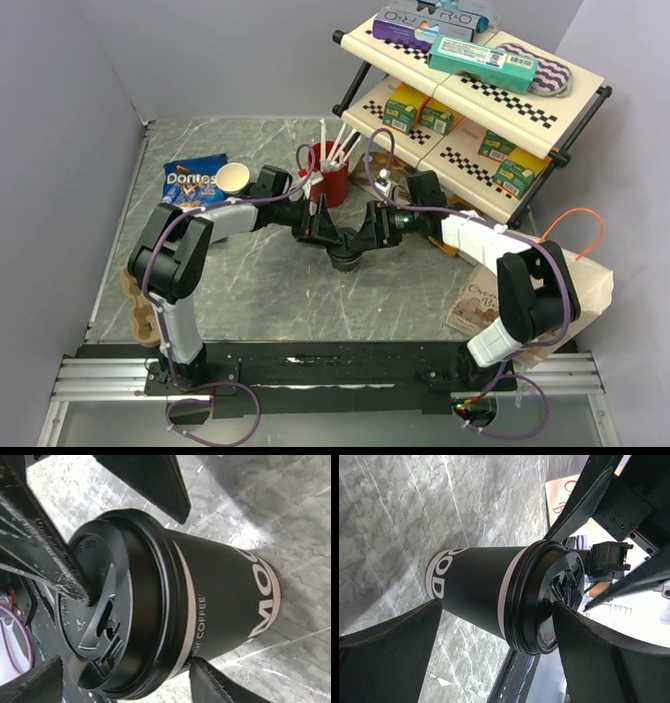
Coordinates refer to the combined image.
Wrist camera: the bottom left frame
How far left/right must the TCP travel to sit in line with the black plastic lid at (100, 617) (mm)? left 11 mm
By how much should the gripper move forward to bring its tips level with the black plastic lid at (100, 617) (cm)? 1 cm
